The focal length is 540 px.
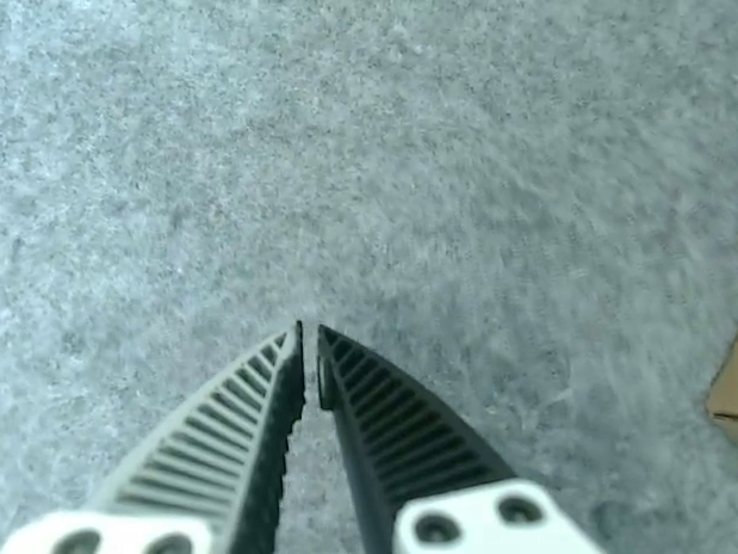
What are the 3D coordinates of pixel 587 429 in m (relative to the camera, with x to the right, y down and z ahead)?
(0.074, 0.052, 0.184)

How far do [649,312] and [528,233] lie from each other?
2.00 inches

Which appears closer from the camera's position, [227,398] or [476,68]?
[227,398]

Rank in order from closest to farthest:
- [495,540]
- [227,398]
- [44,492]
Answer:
[495,540] < [227,398] < [44,492]

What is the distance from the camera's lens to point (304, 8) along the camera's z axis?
198 millimetres

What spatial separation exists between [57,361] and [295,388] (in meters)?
0.098

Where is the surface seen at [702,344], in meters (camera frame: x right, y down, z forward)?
(0.119, 0.024, 0.192)

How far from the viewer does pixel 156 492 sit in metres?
0.083

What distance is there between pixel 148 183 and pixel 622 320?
172 mm

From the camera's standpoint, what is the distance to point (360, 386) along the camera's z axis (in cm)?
11.2

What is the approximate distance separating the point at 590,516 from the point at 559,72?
159 mm

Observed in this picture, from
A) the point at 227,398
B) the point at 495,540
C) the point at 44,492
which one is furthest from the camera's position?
the point at 44,492

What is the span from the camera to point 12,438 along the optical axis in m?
0.166

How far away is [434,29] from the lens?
0.202 metres

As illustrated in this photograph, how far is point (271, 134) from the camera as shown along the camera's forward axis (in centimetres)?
19.0

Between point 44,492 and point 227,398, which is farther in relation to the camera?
point 44,492

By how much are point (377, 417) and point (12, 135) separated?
0.164m

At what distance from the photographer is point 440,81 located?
0.652 ft

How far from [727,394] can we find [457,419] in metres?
0.138

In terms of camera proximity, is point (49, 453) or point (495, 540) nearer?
point (495, 540)

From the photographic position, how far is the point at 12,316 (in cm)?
17.5

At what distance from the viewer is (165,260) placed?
0.181 metres

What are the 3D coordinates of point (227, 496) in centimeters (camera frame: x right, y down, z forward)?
(-2.2, 3.3, 8.2)
